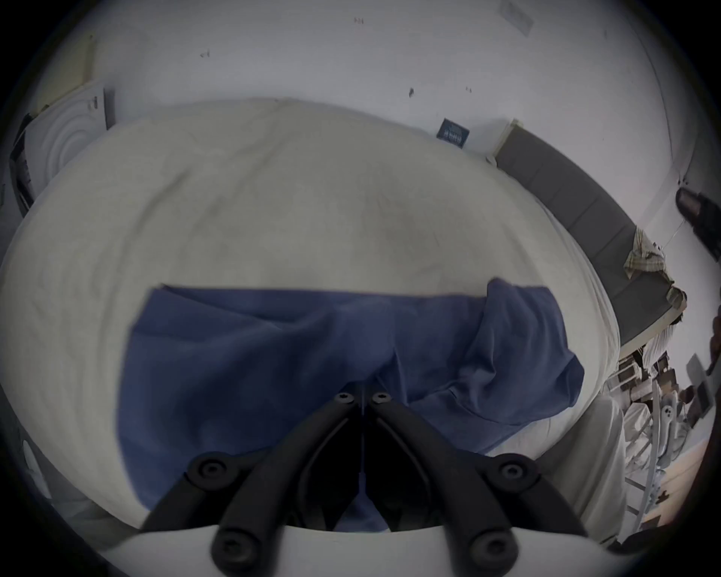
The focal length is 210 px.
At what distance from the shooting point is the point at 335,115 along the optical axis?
1.793 ft

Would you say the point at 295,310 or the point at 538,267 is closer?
the point at 295,310

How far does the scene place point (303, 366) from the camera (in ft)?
0.418

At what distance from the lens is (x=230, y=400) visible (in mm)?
105

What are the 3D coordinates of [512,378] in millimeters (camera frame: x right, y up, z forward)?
(131, -77, 144)

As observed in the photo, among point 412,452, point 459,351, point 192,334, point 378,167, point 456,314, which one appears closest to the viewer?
point 412,452

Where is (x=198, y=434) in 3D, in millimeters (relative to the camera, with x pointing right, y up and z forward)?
(-101, -90, 86)

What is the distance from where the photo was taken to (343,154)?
0.338 meters

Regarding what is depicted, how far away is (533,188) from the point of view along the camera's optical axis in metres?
0.700

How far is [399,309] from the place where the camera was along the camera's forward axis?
0.181m

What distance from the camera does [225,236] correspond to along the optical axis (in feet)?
0.568

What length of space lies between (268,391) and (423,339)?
123 mm

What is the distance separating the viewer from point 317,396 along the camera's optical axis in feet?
0.399

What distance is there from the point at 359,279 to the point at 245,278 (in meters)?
0.101

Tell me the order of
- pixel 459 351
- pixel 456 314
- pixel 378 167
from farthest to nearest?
pixel 378 167 > pixel 456 314 > pixel 459 351

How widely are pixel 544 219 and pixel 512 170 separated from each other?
1.420 feet

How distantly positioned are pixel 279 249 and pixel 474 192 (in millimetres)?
480

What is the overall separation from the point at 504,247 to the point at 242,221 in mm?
413

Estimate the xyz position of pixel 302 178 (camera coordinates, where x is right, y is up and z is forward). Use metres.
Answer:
(-0.079, 0.148, 0.257)

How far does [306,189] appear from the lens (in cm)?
24.7

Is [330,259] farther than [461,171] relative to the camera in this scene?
No

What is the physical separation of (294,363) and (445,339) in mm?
125

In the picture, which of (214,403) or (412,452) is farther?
(214,403)
